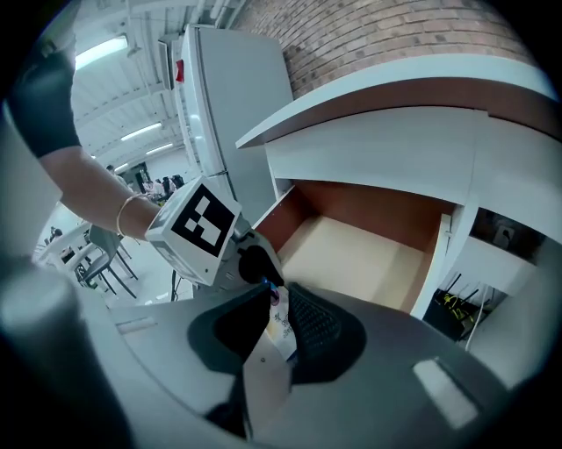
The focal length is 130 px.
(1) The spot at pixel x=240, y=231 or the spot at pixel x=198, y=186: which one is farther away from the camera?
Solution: The spot at pixel x=240, y=231
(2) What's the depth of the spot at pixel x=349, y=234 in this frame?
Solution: Roughly 26.2 cm
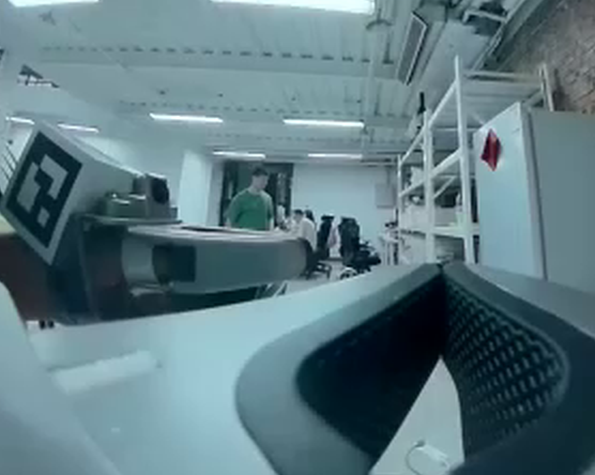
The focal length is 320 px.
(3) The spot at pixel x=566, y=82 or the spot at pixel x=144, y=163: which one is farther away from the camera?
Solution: The spot at pixel x=144, y=163
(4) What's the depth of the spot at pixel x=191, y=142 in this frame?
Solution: Roughly 560.1 cm
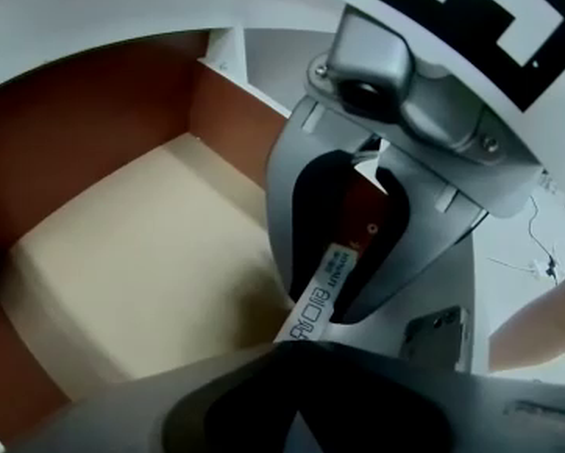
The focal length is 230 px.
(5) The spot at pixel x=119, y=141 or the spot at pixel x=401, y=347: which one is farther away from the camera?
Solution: The spot at pixel x=119, y=141
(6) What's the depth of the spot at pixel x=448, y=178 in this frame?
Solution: Roughly 9.8 cm
